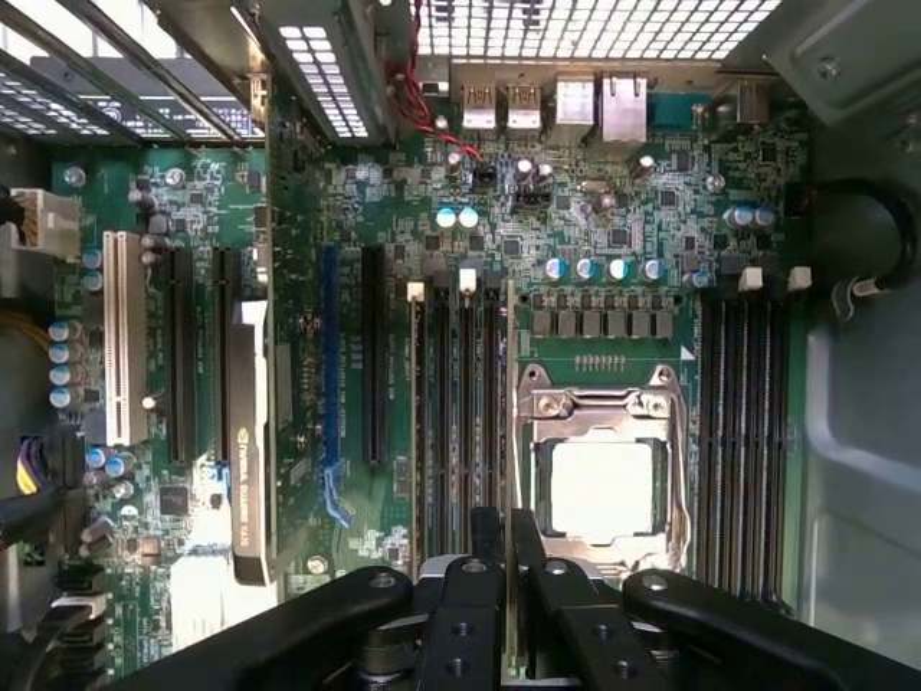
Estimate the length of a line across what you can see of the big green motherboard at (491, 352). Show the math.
Physical span ≈ 28.3 cm
Opposite edges: (145, 389), (801, 320)
Apparent span = sqrt((801 - 145)^2 + (389 - 320)^2) = 660 px
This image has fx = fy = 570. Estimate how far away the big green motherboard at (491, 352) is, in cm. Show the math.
Distance = focal length * physical span / apparent span = 570 * 28.3 / 660 = 24.4 cm
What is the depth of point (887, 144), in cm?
19.9
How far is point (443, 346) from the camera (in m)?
0.237
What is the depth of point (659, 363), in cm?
24.3
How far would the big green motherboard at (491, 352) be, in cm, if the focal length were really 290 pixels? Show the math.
Distance = focal length * physical span / apparent span = 290 * 28.3 / 660 = 12.4 cm
